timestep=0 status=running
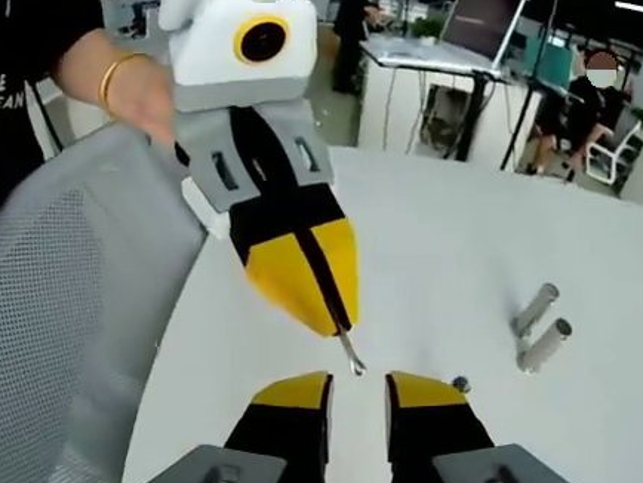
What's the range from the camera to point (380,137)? 2.0 meters
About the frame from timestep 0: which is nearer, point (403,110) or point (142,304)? point (142,304)
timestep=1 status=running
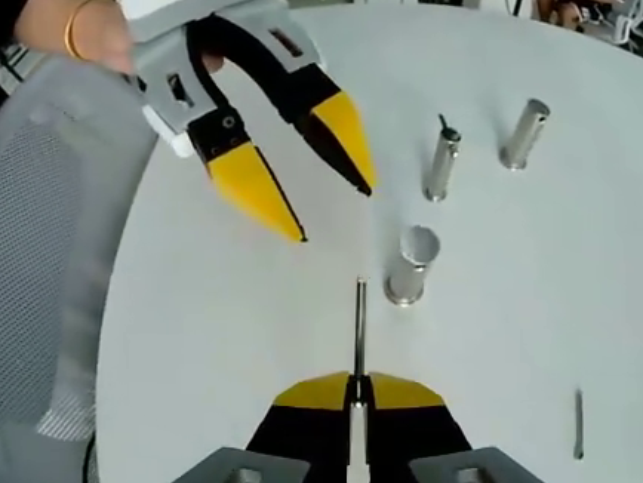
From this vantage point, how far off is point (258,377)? 0.2 meters
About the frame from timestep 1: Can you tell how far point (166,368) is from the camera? 0.2 meters
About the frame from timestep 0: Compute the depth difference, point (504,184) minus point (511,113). -1.2 meters
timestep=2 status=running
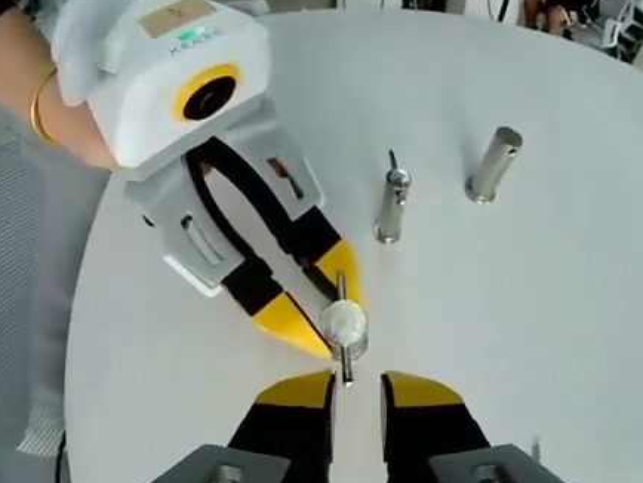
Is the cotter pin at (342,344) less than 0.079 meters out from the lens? nope
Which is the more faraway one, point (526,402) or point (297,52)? point (297,52)
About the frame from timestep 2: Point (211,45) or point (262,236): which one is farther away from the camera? point (262,236)
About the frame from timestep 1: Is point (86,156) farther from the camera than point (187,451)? yep
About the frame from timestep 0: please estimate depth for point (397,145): 2.0 meters
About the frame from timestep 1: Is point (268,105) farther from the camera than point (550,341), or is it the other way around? point (268,105)
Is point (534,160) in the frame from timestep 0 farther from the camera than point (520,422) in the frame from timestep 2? yep
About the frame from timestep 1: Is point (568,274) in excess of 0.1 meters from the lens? yep
